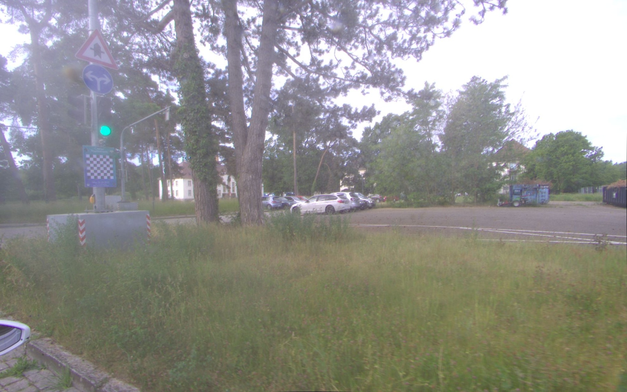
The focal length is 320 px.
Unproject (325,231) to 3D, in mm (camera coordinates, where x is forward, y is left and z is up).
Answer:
(7844, -279, -689)

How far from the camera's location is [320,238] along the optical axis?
7.36m

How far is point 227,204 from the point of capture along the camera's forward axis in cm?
3044

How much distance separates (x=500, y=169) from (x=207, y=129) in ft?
76.2

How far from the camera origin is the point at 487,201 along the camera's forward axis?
26372 millimetres

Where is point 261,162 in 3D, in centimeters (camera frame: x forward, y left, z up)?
(1022, 168, 122)

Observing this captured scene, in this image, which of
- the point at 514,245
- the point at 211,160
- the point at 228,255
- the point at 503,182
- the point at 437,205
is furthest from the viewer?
the point at 437,205

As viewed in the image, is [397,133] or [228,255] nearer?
[228,255]

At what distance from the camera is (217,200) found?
33.1 ft

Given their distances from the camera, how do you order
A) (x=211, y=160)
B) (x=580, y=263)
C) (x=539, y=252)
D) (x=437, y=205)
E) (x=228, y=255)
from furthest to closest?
(x=437, y=205) > (x=211, y=160) > (x=228, y=255) > (x=539, y=252) > (x=580, y=263)

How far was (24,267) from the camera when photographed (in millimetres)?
4877

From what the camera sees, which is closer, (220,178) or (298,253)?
(298,253)

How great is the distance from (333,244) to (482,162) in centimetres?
1913

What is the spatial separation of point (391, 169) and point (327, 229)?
20.4 meters

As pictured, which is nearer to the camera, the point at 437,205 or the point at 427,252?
the point at 427,252

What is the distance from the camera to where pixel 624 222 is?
12.7m

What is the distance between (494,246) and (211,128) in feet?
27.2

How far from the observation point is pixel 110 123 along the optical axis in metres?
6.82

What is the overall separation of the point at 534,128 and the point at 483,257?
78.8 ft

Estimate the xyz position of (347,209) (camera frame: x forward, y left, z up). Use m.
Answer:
(22.87, -2.44, -0.53)

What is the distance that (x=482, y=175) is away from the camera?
25.7 metres

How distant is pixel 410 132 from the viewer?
2625cm

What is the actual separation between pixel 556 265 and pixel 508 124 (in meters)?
25.6
